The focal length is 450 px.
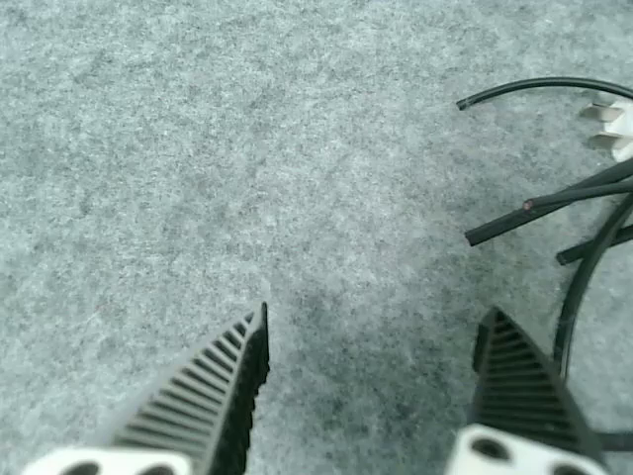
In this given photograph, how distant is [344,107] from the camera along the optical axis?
18.1 cm

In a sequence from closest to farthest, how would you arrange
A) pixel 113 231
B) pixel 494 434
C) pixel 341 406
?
pixel 494 434, pixel 341 406, pixel 113 231

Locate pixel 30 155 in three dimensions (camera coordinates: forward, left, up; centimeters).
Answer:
(17.7, 11.2, 3.3)

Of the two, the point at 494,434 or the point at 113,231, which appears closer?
the point at 494,434

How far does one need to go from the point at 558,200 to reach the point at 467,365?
61mm

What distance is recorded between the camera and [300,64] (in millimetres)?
187

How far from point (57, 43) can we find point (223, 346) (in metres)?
0.168

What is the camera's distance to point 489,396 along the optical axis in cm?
9.1

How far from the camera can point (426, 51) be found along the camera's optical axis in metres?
0.188

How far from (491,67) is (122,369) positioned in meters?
0.183

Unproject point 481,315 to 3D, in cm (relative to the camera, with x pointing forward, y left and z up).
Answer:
(15.5, -5.8, -2.6)

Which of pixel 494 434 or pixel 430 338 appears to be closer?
pixel 494 434

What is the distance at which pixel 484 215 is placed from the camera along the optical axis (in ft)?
0.543

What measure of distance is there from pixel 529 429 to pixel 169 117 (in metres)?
0.163

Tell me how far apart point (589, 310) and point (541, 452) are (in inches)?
4.00

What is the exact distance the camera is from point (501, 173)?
0.170 m

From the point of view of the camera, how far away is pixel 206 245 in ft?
0.538

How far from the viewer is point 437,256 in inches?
6.33

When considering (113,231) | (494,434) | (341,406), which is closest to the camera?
(494,434)

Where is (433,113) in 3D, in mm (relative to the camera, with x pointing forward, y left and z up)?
(179, -48, 50)

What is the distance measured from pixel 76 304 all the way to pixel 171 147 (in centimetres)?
6.8

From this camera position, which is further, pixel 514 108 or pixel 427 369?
pixel 514 108

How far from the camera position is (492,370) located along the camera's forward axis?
3.90 inches
